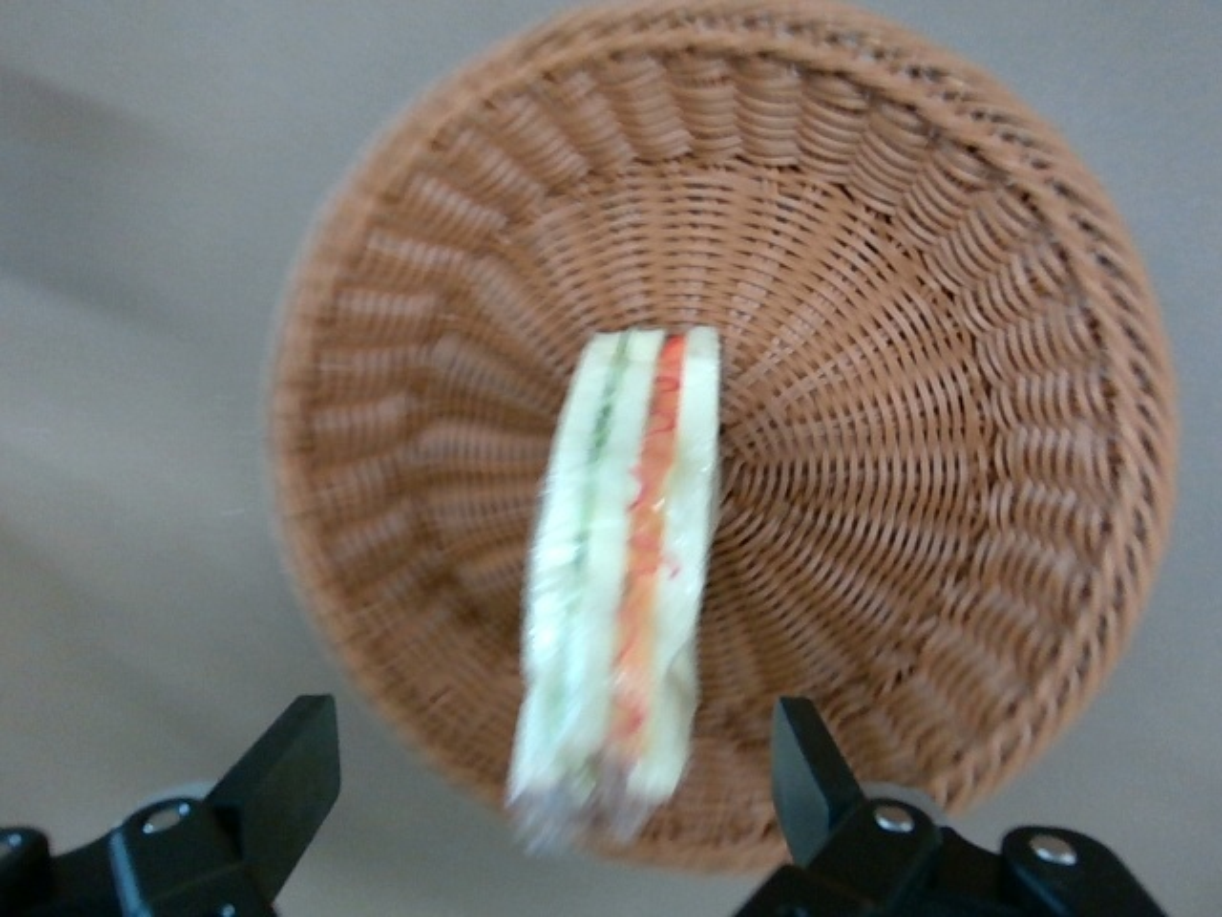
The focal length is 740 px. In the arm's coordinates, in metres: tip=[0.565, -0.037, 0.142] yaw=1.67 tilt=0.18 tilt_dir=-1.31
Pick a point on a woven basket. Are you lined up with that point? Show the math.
Woven basket: at (791, 176)
Spot straight below the gripper: (593, 637)
Offset right in the picture: about 0.052 m
Offset up in the picture: about 0.131 m
Picture right, in the arm's axes = (cos(yaw), sin(yaw)) = (cos(1.67), sin(1.67)) = (-0.099, 0.995)
Picture up, in the arm's axes = (-sin(yaw), cos(yaw)) = (-0.995, -0.099)
Move = offset right * picture right + offset up * picture up = 0.052 * (-0.099, 0.995) + 0.131 * (-0.995, -0.099) = (-0.135, 0.039) m
Goal = tip + move = (0.565, -0.037) + (-0.135, 0.039) = (0.430, 0.002) m
Length of the move = sqrt((-0.135)^2 + 0.039^2) = 0.141 m
Lined up (within 0.02 m)? 0.141 >= 0.02, so no
